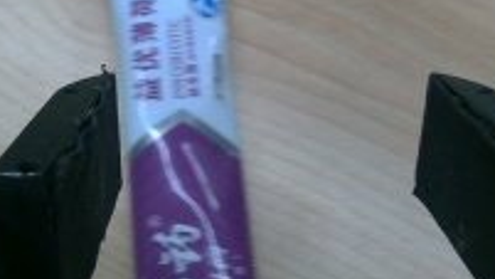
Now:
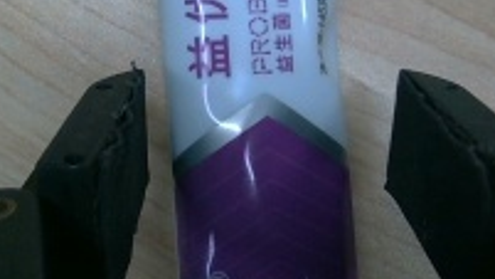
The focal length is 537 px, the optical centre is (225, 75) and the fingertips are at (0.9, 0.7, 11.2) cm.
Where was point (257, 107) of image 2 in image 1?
[176, 117]
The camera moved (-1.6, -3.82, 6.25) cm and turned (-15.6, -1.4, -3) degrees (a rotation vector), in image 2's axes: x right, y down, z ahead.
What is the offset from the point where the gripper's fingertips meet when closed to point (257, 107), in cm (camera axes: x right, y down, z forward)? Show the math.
In image 1: (176, 117)
Lens distortion: small
Without the rotation = (176, 117) rotated by (15.6, 1.4, 3) degrees = (190, -33)
Parallax in y = -33 - 107 = -140 px
Pixels from centre = -33 - 75 = -108 px
Depth = (focal length × move down - pixels from centre × move ahead) / parallax = (537 × (-3.82) - (-108) × 6.25) / (-140) = (-2051.34 - (-675)) / (-140) = -1376.34 / (-140) = 9.8 cm
Right of the camera = (x - centre x) × depth / focal length = (257 - 225) × 9.8 / 537 = 0.6 cm
Down from the camera = (y - centre y) × depth / focal length = (107 - 75) × 9.8 / 537 = 0.6 cm
Offset = (right, down, depth) - fingertips = (0.6, 0.6, 9.8) - (0.9, 0.7, 11.2) = (-0.3, -0.1, -1.4) cm
Between the fingers? yes
